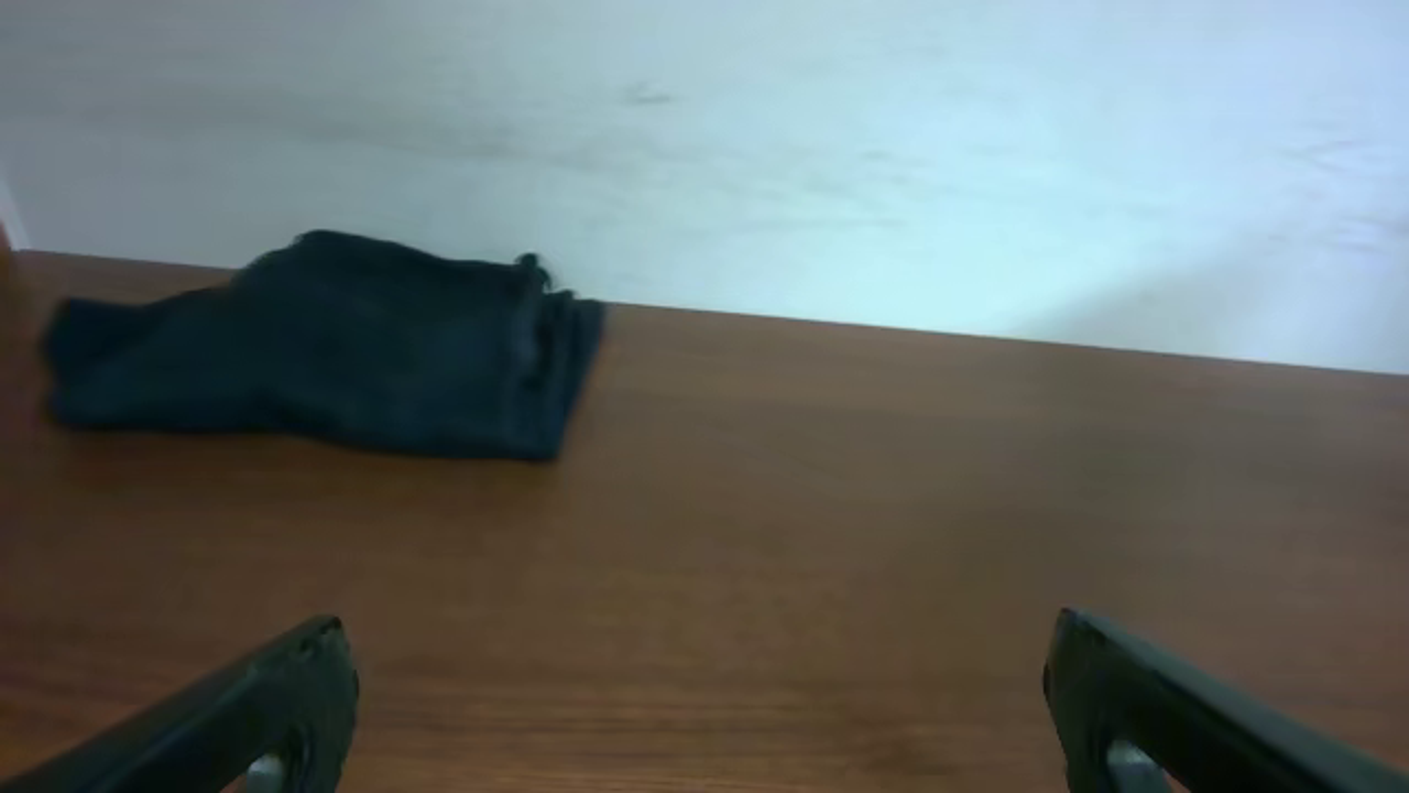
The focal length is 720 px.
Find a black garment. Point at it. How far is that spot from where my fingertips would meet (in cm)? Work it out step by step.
Where the fingertips would meet: pixel (700, 651), depth: about 9.5 cm
Black garment: pixel (375, 344), depth: about 43.8 cm
Ahead = object depth - fingertip depth = 43.8 - 9.5 = 34.3 cm
Right of the fingertips: about -20.4 cm
Down from the fingertips: about -6.7 cm
Straight-line distance = sqrt(ahead^2 + right^2 + down^2) = sqrt(34.3^2 + (-20.4)^2 + (-6.7)^2) = 40.5 cm
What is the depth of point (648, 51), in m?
0.53
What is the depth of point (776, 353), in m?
0.58
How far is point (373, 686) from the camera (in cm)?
27.9
